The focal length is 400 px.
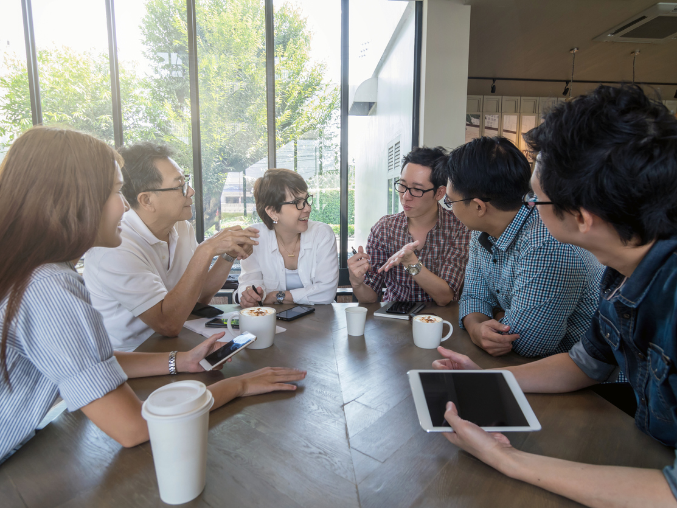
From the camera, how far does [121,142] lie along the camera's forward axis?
419 cm

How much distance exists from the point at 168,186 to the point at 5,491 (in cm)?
150

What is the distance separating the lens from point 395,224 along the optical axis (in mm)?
2504

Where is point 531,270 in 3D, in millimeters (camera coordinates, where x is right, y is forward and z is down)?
(674, 1391, 57)

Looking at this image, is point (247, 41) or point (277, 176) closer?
point (277, 176)

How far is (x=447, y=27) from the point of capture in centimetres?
387

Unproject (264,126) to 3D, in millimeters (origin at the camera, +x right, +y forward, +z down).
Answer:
(-810, 4392, -1398)

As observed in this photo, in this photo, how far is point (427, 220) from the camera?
8.10ft

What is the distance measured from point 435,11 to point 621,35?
8.33 ft

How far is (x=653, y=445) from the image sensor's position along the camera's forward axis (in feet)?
2.74

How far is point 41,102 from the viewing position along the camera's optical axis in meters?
4.07

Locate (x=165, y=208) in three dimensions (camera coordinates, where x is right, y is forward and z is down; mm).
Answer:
(-863, 2011, -225)

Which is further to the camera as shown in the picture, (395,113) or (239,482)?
(395,113)

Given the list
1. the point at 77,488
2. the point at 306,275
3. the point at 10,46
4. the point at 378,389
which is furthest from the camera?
the point at 10,46

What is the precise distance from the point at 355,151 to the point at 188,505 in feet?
13.8

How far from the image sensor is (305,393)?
1.08m

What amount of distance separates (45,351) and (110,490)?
281 mm

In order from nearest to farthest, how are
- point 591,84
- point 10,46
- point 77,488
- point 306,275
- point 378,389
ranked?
point 77,488 → point 378,389 → point 306,275 → point 10,46 → point 591,84

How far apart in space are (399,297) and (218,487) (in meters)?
1.81

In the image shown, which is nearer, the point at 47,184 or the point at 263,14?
the point at 47,184

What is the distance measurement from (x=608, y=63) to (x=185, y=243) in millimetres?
6425

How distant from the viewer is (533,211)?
150 cm

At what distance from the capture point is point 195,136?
4239mm
